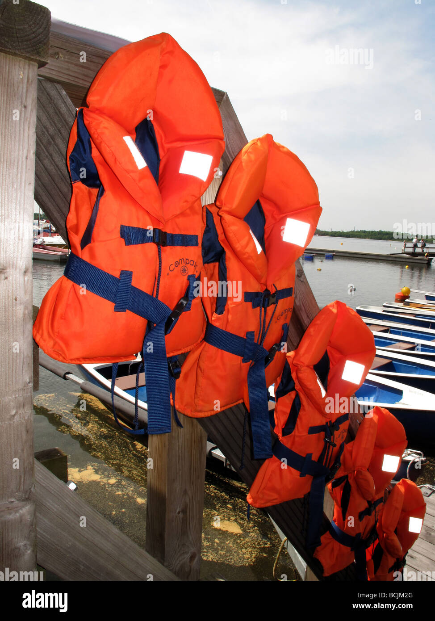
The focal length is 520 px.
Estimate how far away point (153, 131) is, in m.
0.81
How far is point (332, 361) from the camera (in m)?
1.24
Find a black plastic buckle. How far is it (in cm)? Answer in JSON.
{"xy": [175, 314], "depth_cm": 80.5}
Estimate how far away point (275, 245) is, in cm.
100.1
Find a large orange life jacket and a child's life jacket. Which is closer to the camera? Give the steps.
Large orange life jacket: pixel (135, 216), depth ~ 74.7 cm
Child's life jacket: pixel (250, 283), depth ~ 95.3 cm
Depths: 74.7 < 95.3
Answer: large orange life jacket
